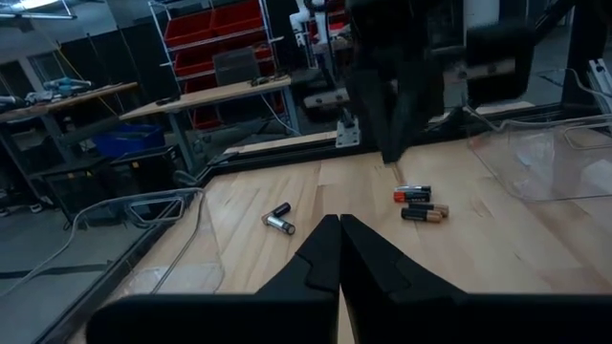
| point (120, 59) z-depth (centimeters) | 363.7 |
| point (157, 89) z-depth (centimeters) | 366.9 |
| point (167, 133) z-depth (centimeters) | 336.8 |
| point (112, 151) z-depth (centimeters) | 295.7 |
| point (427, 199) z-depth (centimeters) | 42.9 |
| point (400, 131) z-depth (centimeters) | 22.4 |
